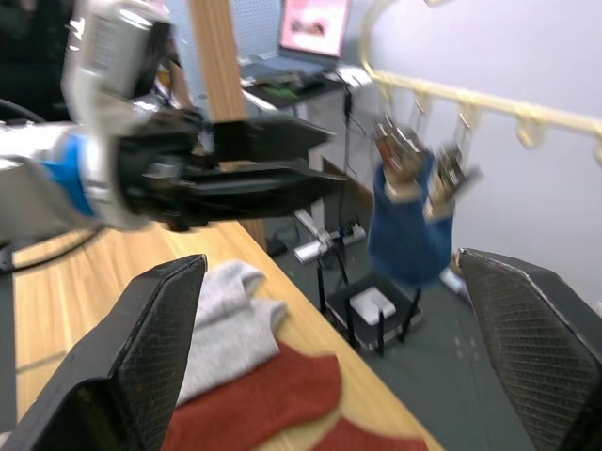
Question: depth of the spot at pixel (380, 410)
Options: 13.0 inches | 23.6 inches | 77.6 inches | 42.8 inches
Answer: 13.0 inches

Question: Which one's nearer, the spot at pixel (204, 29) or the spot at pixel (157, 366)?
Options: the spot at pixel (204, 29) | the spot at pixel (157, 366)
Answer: the spot at pixel (157, 366)

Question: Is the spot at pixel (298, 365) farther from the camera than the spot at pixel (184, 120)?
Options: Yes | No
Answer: Yes

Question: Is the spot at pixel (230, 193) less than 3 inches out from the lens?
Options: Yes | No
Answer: No

